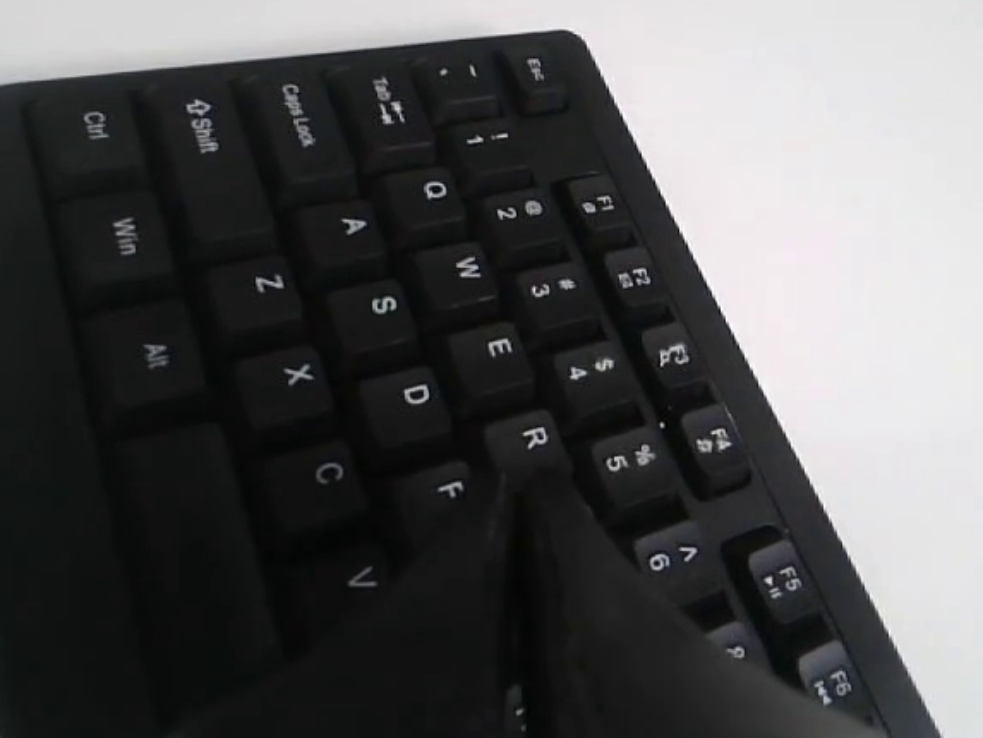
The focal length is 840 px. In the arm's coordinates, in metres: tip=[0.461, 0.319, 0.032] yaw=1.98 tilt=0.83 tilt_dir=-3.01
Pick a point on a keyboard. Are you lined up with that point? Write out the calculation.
Keyboard: at (289, 296)
Going straight down, the gripper lands at: (470, 598)
Gap right in the picture ≈ -0.035 m
Gap up in the picture ≈ 0.052 m
Picture right, in the arm's axes = (cos(yaw), sin(yaw)) = (cos(1.98), sin(1.98)) = (-0.398, 0.917)
Picture up, in the arm's axes = (-sin(yaw), cos(yaw)) = (-0.917, -0.398)
Move = gap right * picture right + gap up * picture up = -0.035 * (-0.398, 0.917) + 0.052 * (-0.917, -0.398) = (-0.034, -0.053) m
Goal = tip + move = (0.461, 0.319) + (-0.034, -0.053) = (0.427, 0.266) m
Length of the move = sqrt((-0.034)^2 + (-0.053)^2) = 0.063 m
Lined up (within 0.02 m)? 0.063 >= 0.02, so no
